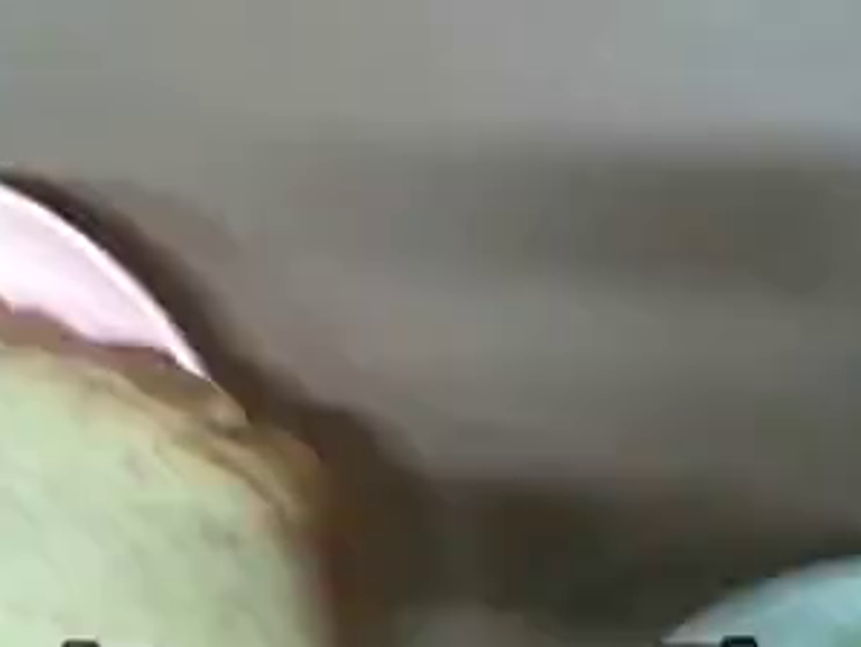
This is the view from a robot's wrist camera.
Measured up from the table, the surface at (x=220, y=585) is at 5.2cm.
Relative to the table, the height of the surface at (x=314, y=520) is 4.5cm.
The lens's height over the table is 26.2cm.
